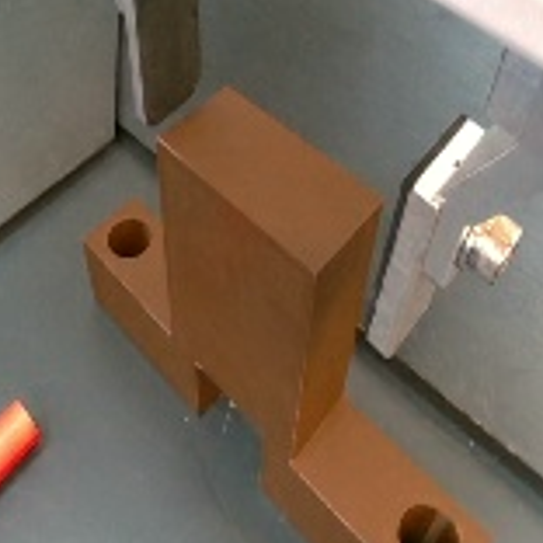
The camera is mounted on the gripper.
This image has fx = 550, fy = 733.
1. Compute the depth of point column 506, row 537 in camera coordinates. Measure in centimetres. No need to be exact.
21
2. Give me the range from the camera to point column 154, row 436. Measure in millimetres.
221
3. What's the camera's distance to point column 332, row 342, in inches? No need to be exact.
7
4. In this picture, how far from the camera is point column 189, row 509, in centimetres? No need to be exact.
21
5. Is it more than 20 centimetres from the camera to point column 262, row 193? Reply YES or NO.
NO
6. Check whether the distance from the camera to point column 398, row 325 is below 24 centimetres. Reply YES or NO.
YES
